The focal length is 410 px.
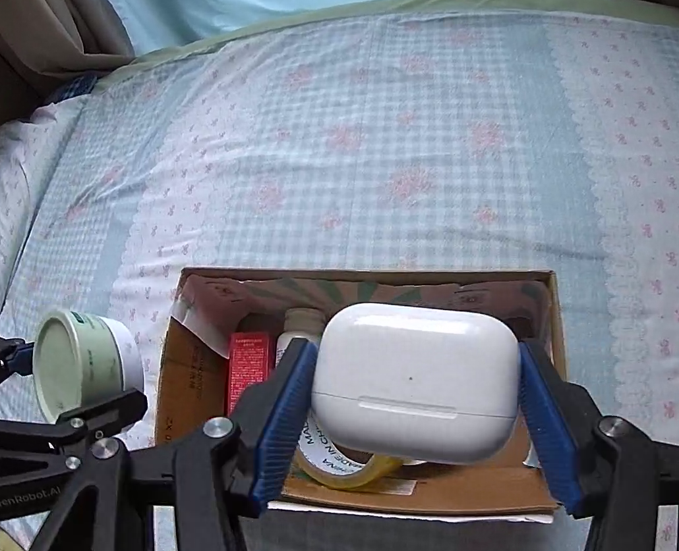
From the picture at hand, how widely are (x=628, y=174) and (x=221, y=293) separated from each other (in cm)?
44.4

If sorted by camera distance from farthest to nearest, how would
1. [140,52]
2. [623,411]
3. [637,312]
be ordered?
[140,52] → [637,312] → [623,411]

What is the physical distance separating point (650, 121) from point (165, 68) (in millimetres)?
845

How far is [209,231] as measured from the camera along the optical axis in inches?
19.32

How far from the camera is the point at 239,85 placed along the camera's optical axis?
1.944 feet

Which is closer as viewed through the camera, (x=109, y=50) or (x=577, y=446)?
(x=577, y=446)

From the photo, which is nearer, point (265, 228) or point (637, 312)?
point (637, 312)

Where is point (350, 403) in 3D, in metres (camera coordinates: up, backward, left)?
(-0.035, -0.105, -0.002)

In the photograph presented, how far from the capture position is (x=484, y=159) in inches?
15.96

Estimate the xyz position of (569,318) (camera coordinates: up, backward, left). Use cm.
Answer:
(-4.3, -32.5, -20.8)

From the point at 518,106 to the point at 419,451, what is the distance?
0.449m

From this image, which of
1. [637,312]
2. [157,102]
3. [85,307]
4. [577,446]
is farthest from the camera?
[157,102]

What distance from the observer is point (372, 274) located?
29.8 centimetres

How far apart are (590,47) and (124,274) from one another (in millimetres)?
732

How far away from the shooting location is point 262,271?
327 mm

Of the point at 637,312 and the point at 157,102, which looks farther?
the point at 157,102

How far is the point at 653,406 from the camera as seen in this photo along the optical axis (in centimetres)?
26.7

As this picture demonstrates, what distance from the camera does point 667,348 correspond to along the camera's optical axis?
278 millimetres

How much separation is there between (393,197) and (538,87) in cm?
24.0

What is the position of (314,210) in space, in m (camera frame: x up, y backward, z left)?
(0.072, -0.449, 0.029)

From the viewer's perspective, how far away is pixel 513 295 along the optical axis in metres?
0.291

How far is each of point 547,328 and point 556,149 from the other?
0.236 m

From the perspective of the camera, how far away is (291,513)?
334 millimetres
